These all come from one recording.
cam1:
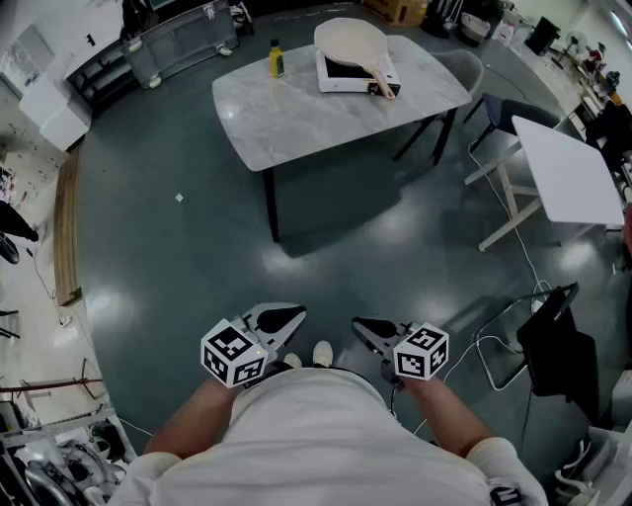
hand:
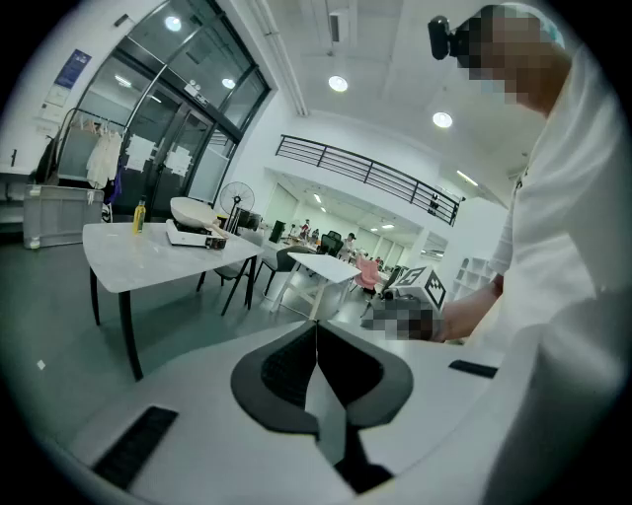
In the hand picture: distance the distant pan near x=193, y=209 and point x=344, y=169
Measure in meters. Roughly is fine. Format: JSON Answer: {"result_m": 4.2}
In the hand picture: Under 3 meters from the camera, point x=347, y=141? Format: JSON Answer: {"result": false}
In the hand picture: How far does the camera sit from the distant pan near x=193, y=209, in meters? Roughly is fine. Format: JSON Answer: {"result_m": 0.8}
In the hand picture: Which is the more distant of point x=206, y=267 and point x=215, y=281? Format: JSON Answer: {"result": "point x=215, y=281"}
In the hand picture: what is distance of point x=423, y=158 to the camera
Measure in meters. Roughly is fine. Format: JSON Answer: {"result_m": 3.6}
